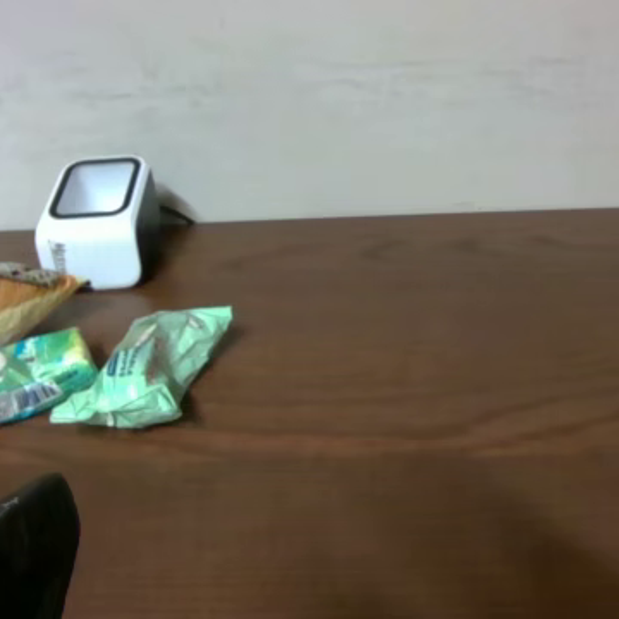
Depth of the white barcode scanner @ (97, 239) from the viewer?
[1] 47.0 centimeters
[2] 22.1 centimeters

1

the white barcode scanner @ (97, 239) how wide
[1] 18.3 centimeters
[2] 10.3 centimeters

2

